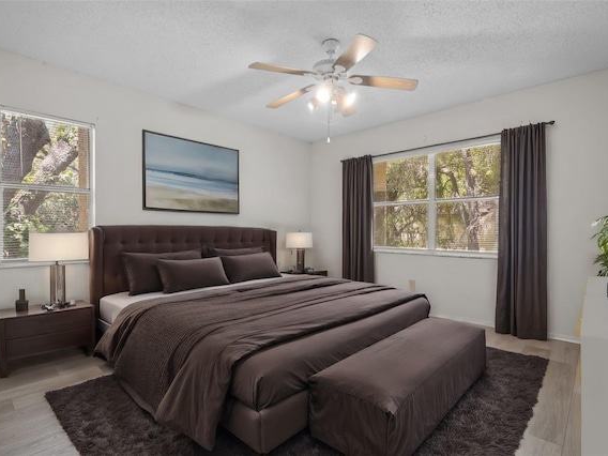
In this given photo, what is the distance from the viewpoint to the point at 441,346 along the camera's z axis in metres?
2.16

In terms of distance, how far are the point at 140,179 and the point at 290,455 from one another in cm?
324

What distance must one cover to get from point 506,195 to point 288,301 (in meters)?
2.76

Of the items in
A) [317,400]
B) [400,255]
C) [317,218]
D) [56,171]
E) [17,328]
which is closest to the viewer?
[317,400]

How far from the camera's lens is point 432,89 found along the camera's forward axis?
11.8ft

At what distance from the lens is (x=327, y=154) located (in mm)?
5601

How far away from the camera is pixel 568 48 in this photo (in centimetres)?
277

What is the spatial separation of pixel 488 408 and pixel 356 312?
1018 millimetres

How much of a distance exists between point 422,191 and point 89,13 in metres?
3.97

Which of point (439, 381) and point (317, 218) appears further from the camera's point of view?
point (317, 218)

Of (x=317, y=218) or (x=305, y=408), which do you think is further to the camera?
(x=317, y=218)

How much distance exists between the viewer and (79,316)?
118 inches

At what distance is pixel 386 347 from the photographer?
210cm

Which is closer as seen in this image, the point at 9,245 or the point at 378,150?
the point at 9,245

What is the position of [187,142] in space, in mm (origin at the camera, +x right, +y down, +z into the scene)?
(-1441, -1059, 4215)

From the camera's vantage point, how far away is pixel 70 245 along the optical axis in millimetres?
2946

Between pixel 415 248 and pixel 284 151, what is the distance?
254 cm

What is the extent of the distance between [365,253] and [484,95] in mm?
2480

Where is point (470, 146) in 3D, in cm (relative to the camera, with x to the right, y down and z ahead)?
(205, -101, 408)

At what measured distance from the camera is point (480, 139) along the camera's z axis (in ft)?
13.0

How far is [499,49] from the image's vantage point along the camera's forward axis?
2.80m

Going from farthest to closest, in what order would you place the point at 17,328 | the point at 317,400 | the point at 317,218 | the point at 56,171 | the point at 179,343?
the point at 317,218 → the point at 56,171 → the point at 17,328 → the point at 179,343 → the point at 317,400

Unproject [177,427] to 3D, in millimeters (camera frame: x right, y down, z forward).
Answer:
(-658, 1037, 1762)
